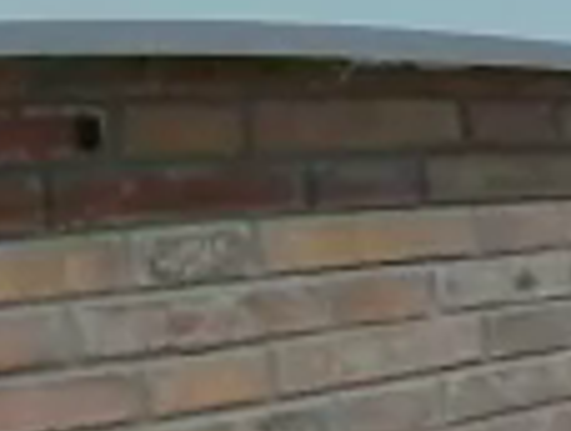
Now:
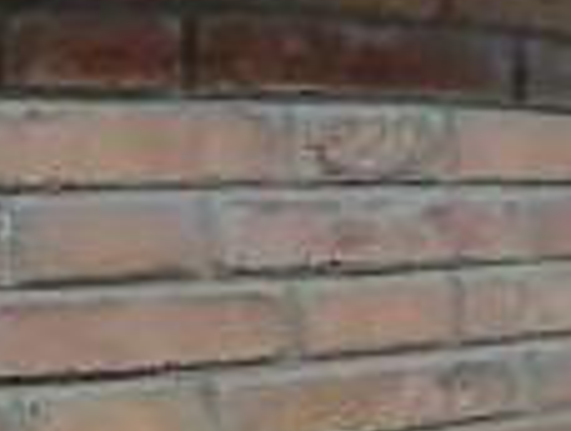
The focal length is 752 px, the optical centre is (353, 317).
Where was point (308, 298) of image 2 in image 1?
[152, 373]
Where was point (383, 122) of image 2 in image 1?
[201, 237]
